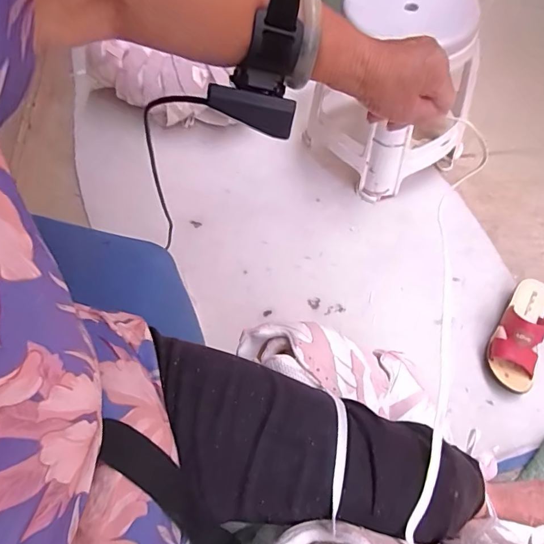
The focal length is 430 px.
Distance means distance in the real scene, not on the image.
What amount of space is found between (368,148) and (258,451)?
0.739m

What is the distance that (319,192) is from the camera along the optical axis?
1011 mm

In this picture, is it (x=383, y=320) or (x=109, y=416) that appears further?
(x=383, y=320)

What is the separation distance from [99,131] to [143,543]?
1049 millimetres

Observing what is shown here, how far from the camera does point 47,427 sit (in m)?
0.201

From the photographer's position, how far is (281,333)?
1.795 feet

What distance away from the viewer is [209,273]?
0.901 metres

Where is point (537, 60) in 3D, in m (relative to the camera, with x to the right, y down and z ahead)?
(0.766, -0.594, 1.293)

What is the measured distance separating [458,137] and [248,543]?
2.973ft

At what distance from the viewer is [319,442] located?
33.5 centimetres

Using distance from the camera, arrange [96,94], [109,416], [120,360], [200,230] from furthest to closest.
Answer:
[96,94] → [200,230] → [120,360] → [109,416]

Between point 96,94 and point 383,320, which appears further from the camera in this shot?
point 96,94

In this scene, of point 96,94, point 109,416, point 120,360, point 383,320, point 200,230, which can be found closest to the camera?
point 109,416

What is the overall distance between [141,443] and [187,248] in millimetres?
669

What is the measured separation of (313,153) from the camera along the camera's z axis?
3.448 feet

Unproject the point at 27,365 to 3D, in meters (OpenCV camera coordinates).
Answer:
(-0.112, 0.044, 0.199)

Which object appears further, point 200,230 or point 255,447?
point 200,230

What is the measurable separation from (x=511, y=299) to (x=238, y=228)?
22.64 inches

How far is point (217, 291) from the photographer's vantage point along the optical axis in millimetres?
877

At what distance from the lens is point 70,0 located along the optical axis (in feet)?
0.901

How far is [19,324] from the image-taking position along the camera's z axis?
0.199 metres

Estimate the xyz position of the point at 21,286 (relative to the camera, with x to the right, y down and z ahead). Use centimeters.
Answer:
(-11.4, 0.9, 20.3)

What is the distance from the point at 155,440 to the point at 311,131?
905mm
